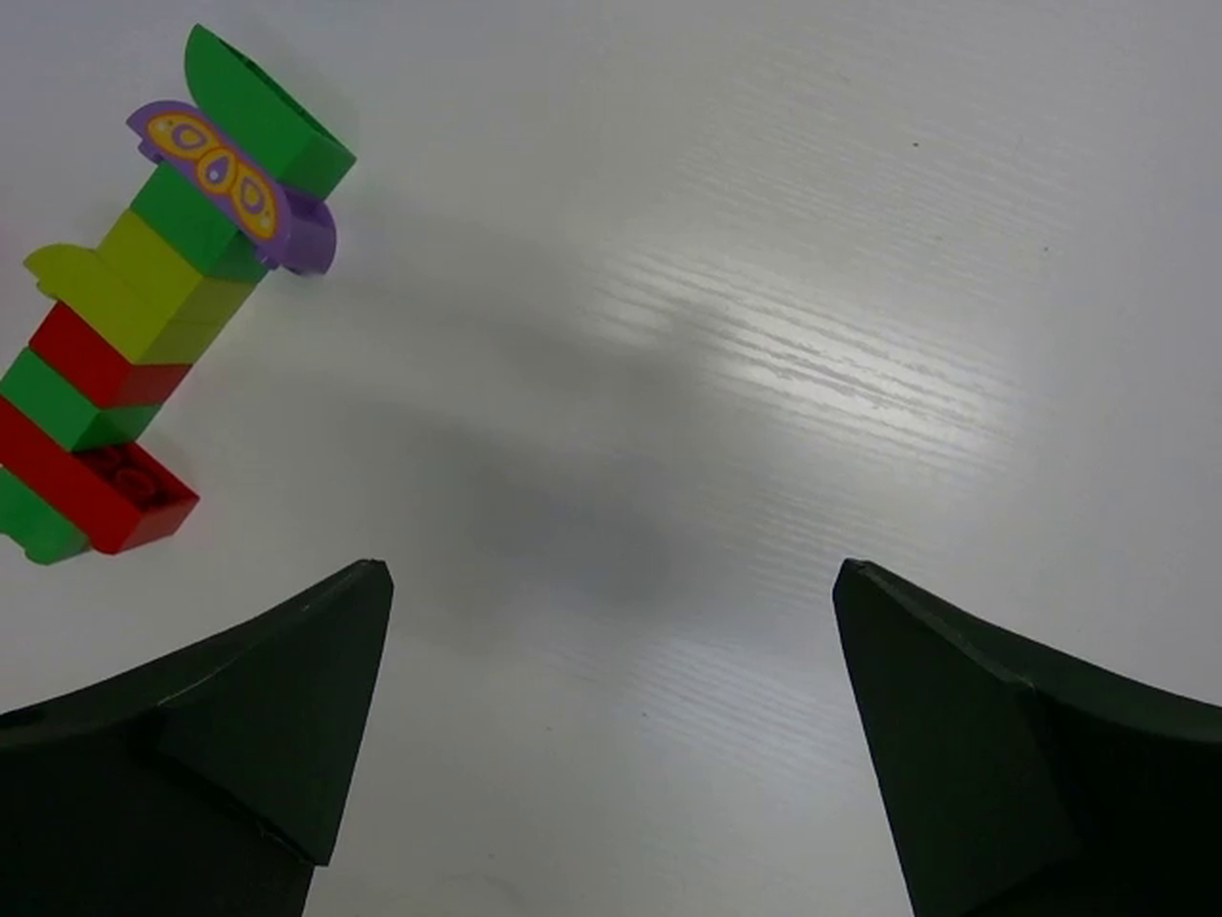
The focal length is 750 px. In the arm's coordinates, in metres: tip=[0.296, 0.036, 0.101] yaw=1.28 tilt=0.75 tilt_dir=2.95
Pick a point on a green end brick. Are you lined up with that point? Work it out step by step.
Green end brick: pixel (48, 539)
Where the gripper would land if it went straight down: (642, 490)
Offset right in the image ≈ -0.201 m
Offset up in the image ≈ -0.014 m
Image right, in the arm's axes = (cos(yaw), sin(yaw)) = (cos(1.28), sin(1.28)) = (0.287, 0.958)
Image up, in the arm's axes = (-sin(yaw), cos(yaw)) = (-0.958, 0.287)
Move = offset right × image right + offset up × image up = -0.201 × (0.287, 0.958) + (-0.014) × (-0.958, 0.287) = (-0.044, -0.197) m
New position = tip + move = (0.296, 0.036) + (-0.044, -0.197) = (0.252, -0.161) m
Length of the move = √((-0.044)² + (-0.197)²) = 0.202 m
Lined up (within 0.02 m)? 0.202 ≥ 0.02, so no
